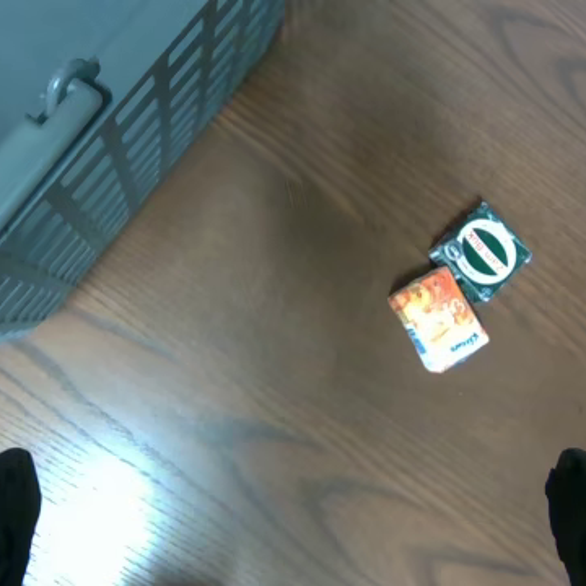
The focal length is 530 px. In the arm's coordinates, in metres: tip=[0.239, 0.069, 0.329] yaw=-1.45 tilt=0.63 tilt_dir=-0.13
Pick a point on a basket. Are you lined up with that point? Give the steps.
Basket: at (0, 222)
Spot straight below the gripper: (213, 396)
Error right in the picture ~ -0.078 m
Error up in the picture ~ 0.066 m
Picture right, in the arm's axes = (cos(yaw), sin(yaw)) = (cos(-1.45), sin(-1.45)) = (0.121, -0.993)
Picture up, in the arm's axes = (-sin(yaw), cos(yaw)) = (0.993, 0.121)
Move = error right * picture right + error up * picture up = -0.078 * (0.121, -0.993) + 0.066 * (0.993, 0.121) = (0.056, 0.085) m
New position = tip + move = (0.239, 0.069) + (0.056, 0.085) = (0.295, 0.154) m
Length of the move = sqrt(0.056**2 + 0.085**2) = 0.102 m
Lined up (within 0.02 m)? 0.102 >= 0.02, so no
